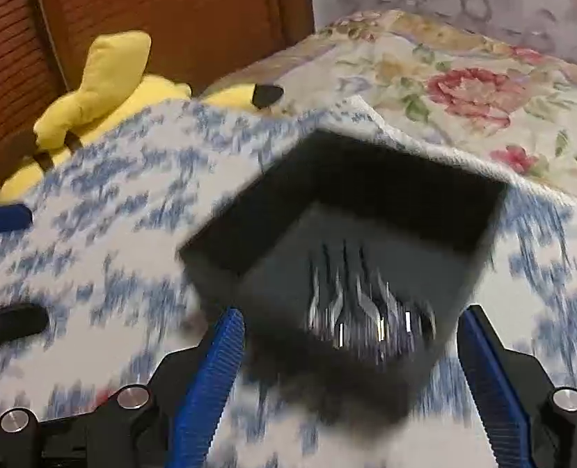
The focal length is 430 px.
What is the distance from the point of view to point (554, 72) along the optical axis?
0.961 metres

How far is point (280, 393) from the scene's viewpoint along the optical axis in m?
0.206

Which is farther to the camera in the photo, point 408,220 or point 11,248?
point 11,248

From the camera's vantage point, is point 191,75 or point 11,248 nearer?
point 11,248

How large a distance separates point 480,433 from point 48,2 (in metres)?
0.949

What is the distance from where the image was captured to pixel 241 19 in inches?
44.85

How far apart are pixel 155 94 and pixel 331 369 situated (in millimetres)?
620

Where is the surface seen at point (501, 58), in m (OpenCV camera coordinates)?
(0.605, -0.508, 1.054)

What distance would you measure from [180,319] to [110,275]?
73 mm

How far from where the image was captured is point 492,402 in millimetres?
82

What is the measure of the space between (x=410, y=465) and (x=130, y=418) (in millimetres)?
141

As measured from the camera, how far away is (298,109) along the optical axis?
89.9 cm

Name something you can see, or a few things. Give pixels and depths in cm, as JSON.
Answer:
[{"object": "sparkly hair comb", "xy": [366, 308], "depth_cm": 23.3}, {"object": "black box", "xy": [353, 225], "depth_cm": 28.1}]

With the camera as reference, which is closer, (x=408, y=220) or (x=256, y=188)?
(x=256, y=188)

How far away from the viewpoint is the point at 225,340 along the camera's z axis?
10.7 centimetres

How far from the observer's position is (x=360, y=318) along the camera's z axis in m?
0.227

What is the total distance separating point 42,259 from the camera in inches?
12.10

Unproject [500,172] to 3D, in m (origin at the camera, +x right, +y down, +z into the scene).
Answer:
(0.377, -0.108, 0.696)
